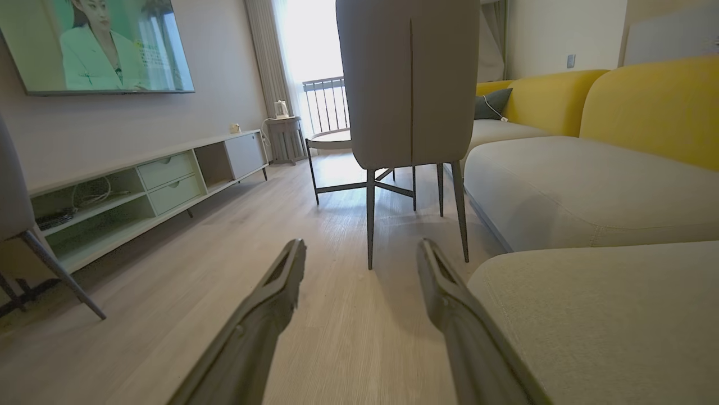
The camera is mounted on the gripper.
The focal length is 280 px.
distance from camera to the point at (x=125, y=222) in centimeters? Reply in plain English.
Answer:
The point at (x=125, y=222) has a depth from the camera of 160.7 centimeters.
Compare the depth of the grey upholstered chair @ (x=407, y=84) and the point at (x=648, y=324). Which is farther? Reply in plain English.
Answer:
Between the grey upholstered chair @ (x=407, y=84) and the point at (x=648, y=324), the one lying at greater depth is the grey upholstered chair @ (x=407, y=84).
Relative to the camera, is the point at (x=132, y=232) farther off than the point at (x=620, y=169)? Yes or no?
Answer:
Yes
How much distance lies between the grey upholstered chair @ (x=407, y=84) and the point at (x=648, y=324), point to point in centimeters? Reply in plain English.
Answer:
Going straight from the grey upholstered chair @ (x=407, y=84) to the point at (x=648, y=324) covers 74.5 centimeters.
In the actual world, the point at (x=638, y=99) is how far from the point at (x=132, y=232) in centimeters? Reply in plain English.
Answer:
The 3D distance between the point at (x=638, y=99) and the point at (x=132, y=232) comes to 249.8 centimeters.
